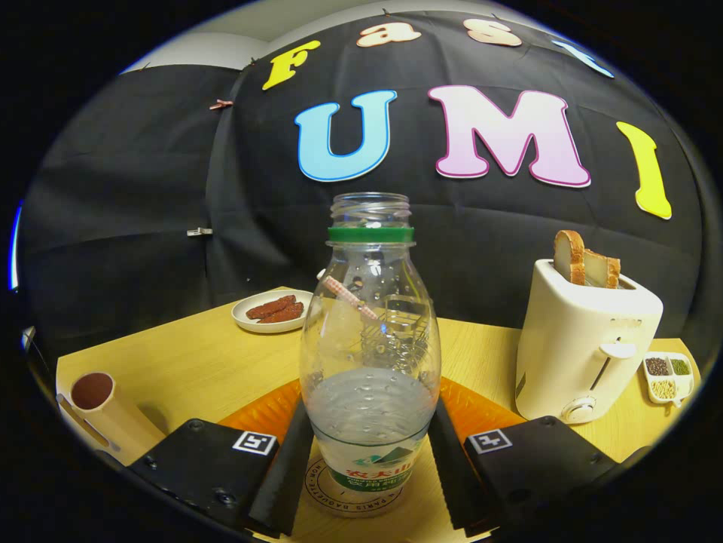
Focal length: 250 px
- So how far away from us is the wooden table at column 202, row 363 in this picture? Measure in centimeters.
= 30.8
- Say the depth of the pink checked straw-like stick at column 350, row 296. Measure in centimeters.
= 8.6
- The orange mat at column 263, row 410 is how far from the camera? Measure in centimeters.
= 9.4
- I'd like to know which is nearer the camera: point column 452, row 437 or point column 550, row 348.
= point column 452, row 437
